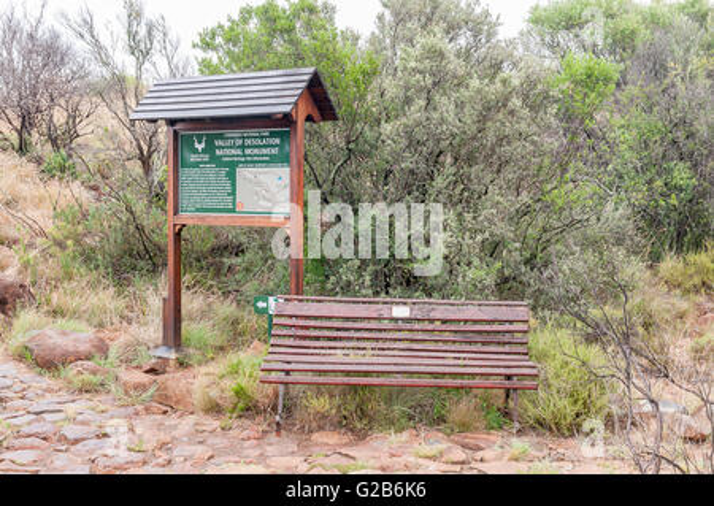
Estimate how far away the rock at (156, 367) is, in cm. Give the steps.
Endpoints: (143, 366), (168, 366)
Physical span: about 23.8 cm
Span in pixels = 168 - 143 = 25 px
Focal length: about 570 px
Depth = focal length * physical span / span in pixels = 570 * 23.8 / 25 = 542.6 cm
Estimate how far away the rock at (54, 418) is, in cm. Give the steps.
Endpoints: (44, 418), (66, 417)
Physical span: about 17.6 cm
Span in pixels = sqrt((66 - 44)^2 + (418 - 417)^2) = 22 px
Depth = focal length * physical span / span in pixels = 570 * 17.6 / 22 = 456.0 cm
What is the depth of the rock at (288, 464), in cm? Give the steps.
Endpoints: (266, 463), (306, 463)
Physical span: about 26.2 cm
Span in pixels = 306 - 266 = 40 px
Depth = focal length * physical span / span in pixels = 570 * 26.2 / 40 = 373.4 cm
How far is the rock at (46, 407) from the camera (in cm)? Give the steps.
Endpoints: (27, 410), (64, 406)
Physical span: about 29.5 cm
Span in pixels = sqrt((64 - 27)^2 + (410 - 406)^2) = 37 px
Depth = focal length * physical span / span in pixels = 570 * 29.5 / 37 = 454.5 cm
